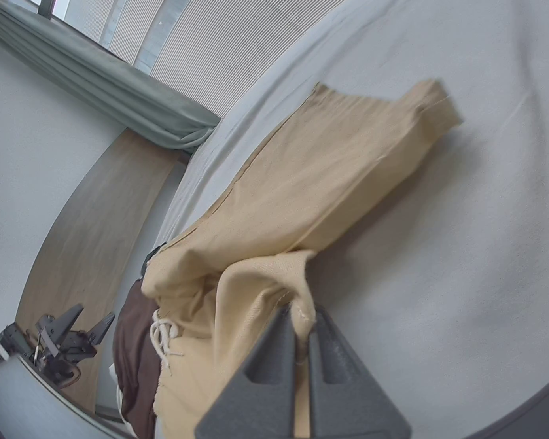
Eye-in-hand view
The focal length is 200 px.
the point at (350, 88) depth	18.5 cm.
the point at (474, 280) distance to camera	5.8 cm.
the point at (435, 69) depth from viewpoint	10.1 cm.
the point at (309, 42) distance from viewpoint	45.7 cm.
